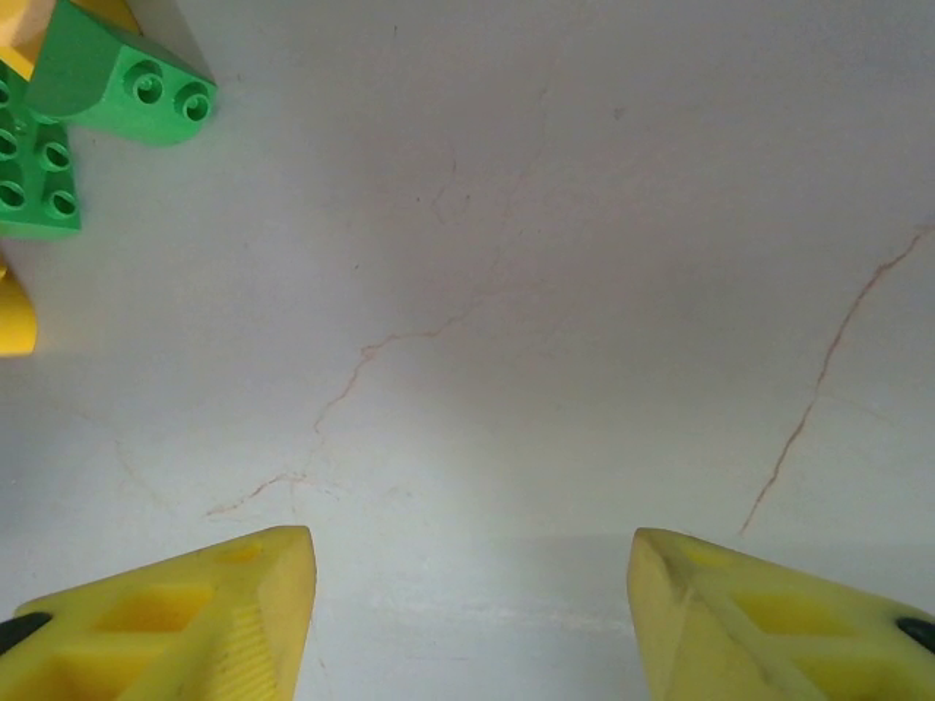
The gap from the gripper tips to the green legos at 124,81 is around 14.9 centimetres.
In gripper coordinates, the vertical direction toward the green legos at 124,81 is up.
